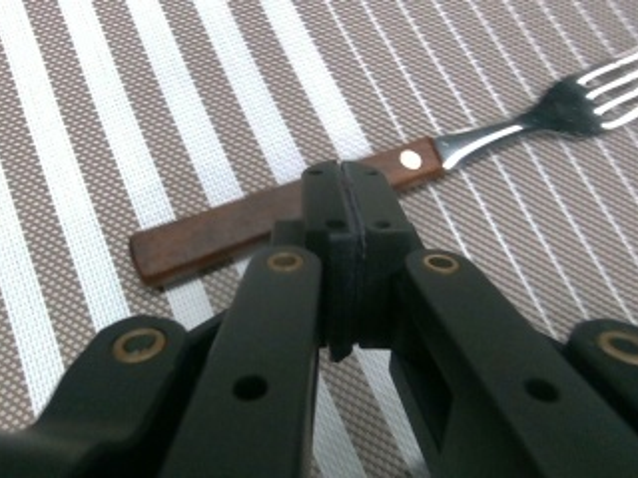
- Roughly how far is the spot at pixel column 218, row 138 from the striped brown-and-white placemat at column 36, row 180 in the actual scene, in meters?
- Approx. 0.057 m.
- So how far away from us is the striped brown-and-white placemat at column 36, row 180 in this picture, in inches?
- Approx. 5.2 in.
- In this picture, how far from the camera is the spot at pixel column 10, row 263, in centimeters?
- Approx. 12.4 cm.
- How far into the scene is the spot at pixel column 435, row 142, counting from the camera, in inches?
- Approx. 5.7 in.
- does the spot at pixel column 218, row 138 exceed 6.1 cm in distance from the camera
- Yes.
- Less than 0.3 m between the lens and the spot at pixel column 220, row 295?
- Yes.
